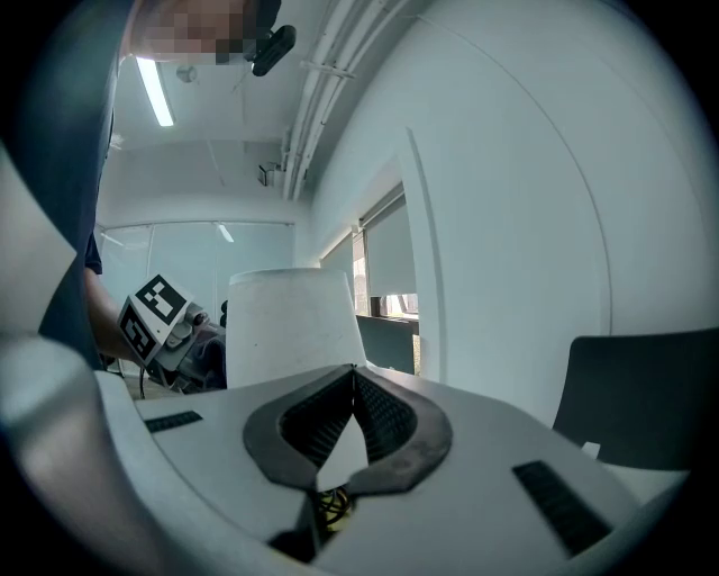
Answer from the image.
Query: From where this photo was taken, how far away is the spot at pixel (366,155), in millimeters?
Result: Around 1055 millimeters
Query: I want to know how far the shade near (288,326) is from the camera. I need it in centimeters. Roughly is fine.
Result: Around 11 centimeters
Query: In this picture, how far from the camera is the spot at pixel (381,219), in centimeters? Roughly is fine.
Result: Around 122 centimeters
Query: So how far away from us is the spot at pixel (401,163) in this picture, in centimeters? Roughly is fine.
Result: Around 69 centimeters
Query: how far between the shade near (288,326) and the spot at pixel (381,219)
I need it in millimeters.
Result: Around 1243 millimeters
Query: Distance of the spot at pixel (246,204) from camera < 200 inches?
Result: Yes
